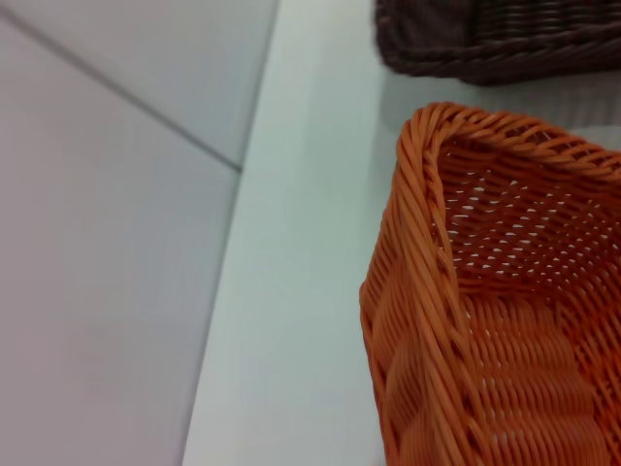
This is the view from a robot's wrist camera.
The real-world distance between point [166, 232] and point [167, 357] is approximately 9.4 cm.
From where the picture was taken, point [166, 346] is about 44.4 cm away.
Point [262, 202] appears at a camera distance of 49.5 cm.
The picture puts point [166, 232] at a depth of 44.7 cm.
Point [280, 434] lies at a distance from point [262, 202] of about 18.5 cm.
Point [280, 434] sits 42.1 cm from the camera.
